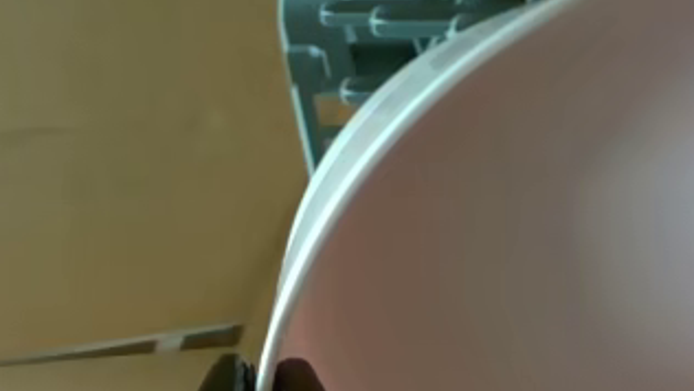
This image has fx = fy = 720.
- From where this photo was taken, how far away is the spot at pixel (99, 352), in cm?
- Somewhere near 122.6 cm.
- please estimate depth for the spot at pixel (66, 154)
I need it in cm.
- Maybe 64.6 cm.
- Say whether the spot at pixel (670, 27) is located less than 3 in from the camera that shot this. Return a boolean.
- false
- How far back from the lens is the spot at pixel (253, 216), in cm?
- The camera is 85.6 cm from the spot at pixel (253, 216).
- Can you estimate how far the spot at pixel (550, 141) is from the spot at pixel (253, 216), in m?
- Roughly 0.745 m.
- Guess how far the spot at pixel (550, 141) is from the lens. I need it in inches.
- Around 5.0 in.
